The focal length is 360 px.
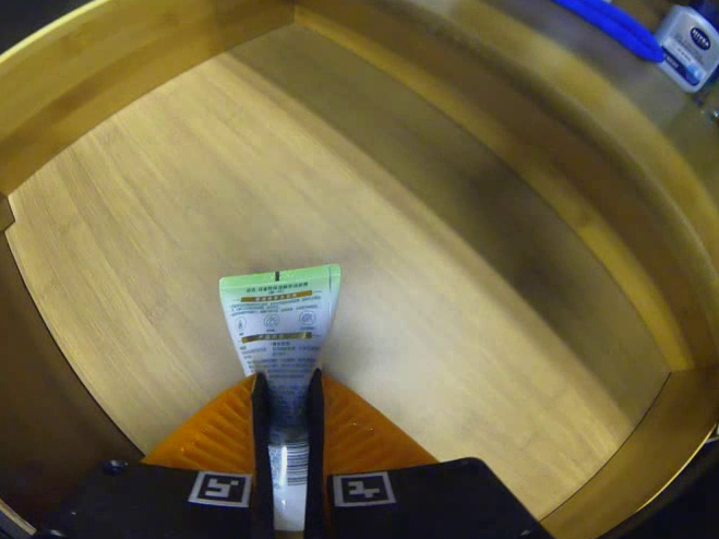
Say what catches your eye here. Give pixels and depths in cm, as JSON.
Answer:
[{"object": "open light brown wooden drawer", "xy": [135, 191], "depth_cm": 17.9}, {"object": "wooden countertop", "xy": [462, 16], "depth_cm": 10.8}]

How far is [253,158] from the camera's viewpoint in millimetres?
200

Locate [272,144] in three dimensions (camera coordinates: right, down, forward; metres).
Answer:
(-0.053, -0.089, 0.206)

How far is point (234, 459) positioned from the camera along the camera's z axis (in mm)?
80

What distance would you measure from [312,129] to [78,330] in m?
0.20

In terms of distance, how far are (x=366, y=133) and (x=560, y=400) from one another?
247mm

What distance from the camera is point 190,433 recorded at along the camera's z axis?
91 mm

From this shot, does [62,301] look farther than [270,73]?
No

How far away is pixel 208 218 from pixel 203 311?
6.0cm

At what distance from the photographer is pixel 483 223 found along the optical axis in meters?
0.22

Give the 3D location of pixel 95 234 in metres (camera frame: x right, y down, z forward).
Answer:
(-0.152, -0.021, 0.166)

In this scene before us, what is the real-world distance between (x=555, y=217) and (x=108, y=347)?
12.08 inches

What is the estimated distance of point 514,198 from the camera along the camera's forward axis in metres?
0.23

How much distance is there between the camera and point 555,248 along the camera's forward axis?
0.23 metres

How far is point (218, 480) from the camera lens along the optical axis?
64 millimetres

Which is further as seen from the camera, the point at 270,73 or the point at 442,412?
the point at 270,73

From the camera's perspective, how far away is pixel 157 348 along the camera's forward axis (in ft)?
0.52
